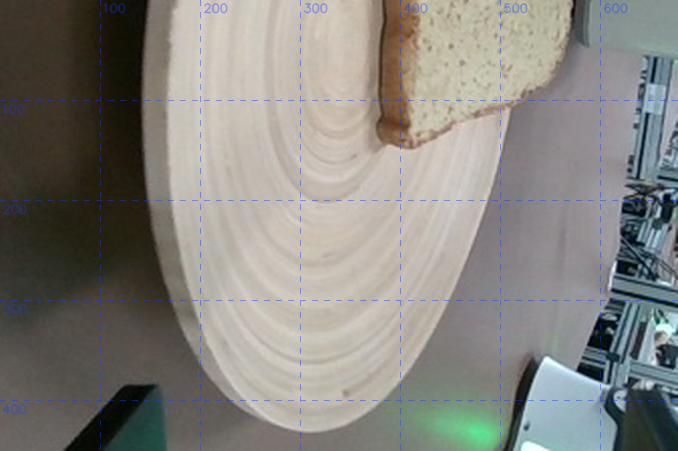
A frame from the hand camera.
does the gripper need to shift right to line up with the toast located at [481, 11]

yes

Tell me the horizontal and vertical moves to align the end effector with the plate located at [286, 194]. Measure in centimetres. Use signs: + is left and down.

(4.9, -3.0)

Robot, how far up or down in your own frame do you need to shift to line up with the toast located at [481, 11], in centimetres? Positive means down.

-10.5

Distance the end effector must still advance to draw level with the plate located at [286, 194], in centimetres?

13.3

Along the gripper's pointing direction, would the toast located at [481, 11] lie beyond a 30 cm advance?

no

